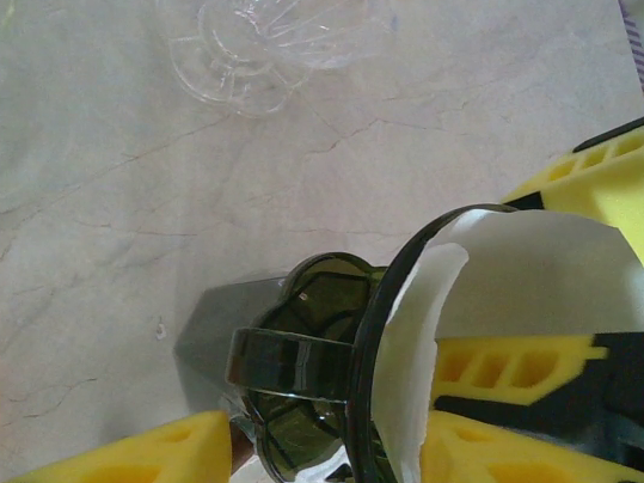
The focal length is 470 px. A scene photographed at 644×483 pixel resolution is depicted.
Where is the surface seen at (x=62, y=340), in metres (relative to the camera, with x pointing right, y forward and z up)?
(-0.123, 0.219, -0.047)

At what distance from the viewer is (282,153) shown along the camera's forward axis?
29.4 cm

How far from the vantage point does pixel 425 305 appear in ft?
0.35

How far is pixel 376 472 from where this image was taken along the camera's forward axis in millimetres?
103

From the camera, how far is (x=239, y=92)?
28.4 centimetres

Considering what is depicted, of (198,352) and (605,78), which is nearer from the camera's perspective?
(198,352)

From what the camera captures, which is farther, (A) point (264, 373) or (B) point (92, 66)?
(B) point (92, 66)

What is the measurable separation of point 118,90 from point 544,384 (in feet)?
0.80

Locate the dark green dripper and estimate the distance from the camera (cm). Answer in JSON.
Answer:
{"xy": [314, 317], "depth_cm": 16.8}

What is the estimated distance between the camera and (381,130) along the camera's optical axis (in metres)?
0.34

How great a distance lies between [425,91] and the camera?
366mm

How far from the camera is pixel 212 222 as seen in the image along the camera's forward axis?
26.5cm

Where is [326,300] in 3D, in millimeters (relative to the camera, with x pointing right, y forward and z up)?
(2, 171, -22)

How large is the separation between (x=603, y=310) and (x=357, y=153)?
0.21 metres

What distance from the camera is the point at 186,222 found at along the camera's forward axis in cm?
25.8

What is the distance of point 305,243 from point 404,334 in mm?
190

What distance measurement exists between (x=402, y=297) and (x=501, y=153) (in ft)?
1.09

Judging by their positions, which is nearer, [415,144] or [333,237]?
[333,237]
